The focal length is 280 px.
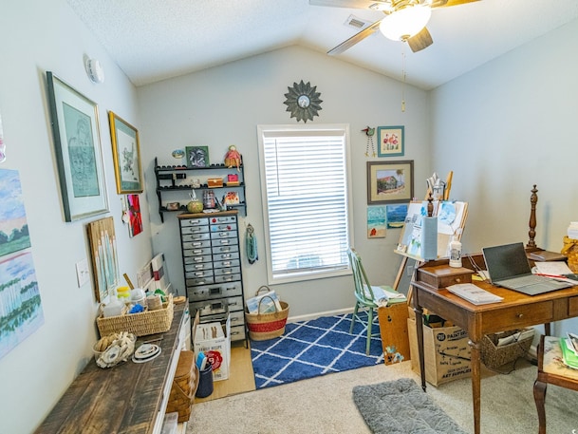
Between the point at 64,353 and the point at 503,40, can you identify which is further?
the point at 503,40

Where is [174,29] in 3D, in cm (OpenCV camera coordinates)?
(-76, -124, 188)

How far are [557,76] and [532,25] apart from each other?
0.39 m

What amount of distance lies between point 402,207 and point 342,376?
6.47ft

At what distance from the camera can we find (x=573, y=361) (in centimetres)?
144

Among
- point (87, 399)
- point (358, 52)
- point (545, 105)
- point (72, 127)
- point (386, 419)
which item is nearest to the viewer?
point (87, 399)

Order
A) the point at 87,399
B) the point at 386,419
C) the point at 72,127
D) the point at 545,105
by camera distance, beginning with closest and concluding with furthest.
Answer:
the point at 87,399 < the point at 72,127 < the point at 386,419 < the point at 545,105

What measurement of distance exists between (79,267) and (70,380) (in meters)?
0.47

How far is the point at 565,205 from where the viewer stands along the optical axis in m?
2.01

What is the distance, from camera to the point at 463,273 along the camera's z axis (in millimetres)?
1820

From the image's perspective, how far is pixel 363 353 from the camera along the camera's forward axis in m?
2.49

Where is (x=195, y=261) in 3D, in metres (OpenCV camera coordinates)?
(-0.86, 0.41, 2.62)

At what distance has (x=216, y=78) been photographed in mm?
2787

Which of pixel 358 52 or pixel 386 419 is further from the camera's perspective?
pixel 358 52

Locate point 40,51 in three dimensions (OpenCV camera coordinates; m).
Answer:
(-1.01, -0.67, 1.15)

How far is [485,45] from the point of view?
2256 mm

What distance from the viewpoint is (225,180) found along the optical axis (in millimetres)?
2882

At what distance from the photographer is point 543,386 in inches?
56.5

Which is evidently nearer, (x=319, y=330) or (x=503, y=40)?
(x=503, y=40)

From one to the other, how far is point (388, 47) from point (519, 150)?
55.2 inches

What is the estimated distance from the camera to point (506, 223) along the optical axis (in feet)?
8.13

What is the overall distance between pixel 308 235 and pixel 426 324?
1.48 m

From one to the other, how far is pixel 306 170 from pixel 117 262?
6.55 ft
